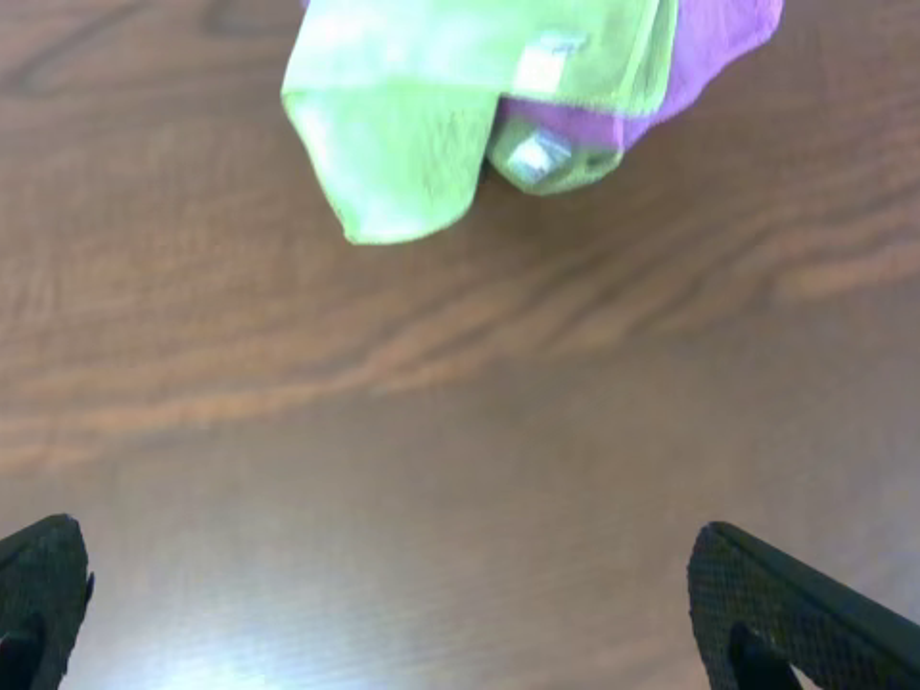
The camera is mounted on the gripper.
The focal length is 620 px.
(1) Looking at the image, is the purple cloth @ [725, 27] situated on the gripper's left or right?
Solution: Right
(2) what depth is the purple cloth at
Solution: About 0.359 m
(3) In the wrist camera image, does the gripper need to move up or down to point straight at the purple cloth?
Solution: Up
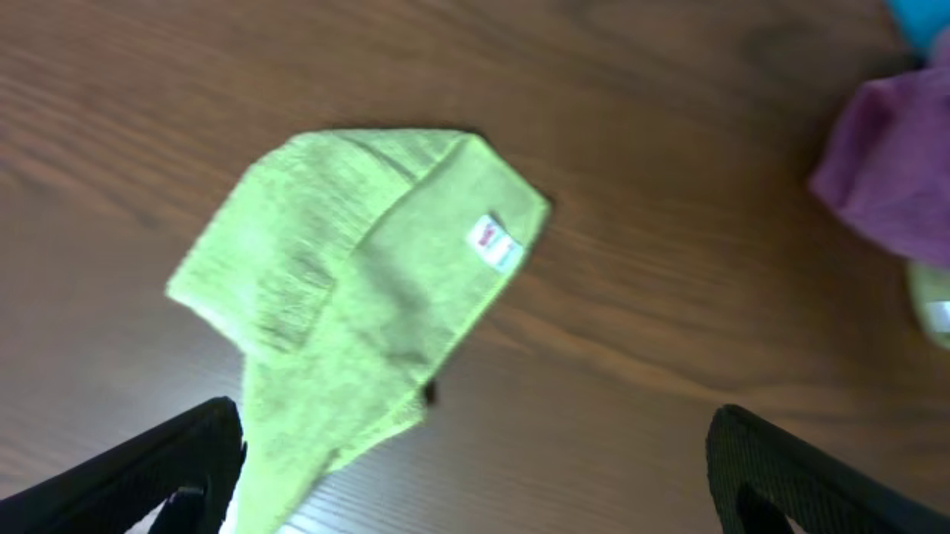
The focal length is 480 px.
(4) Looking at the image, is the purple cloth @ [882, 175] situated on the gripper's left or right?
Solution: Right
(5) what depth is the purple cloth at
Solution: About 0.304 m
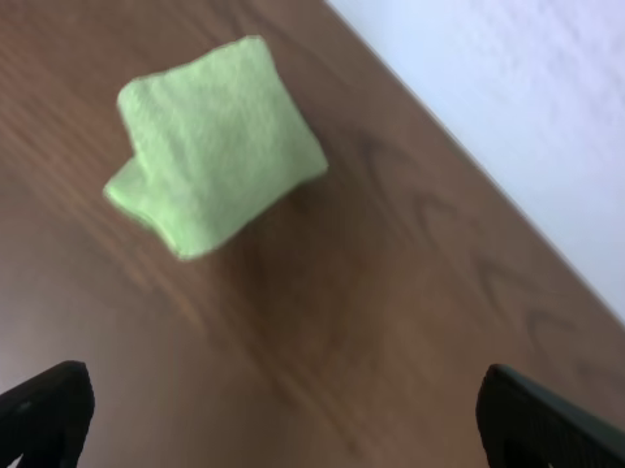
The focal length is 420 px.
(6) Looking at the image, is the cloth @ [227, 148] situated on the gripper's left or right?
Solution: Left
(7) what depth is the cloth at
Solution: About 0.347 m
